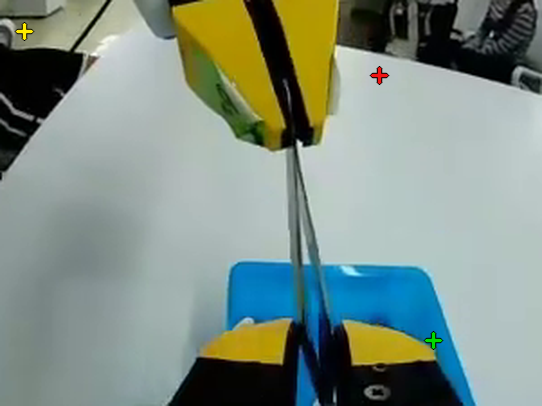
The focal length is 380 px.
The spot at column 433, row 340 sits 197 millimetres from the camera.
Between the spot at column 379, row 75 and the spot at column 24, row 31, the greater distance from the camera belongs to the spot at column 24, row 31.
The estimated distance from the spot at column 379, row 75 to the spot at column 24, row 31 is 2945 millimetres.
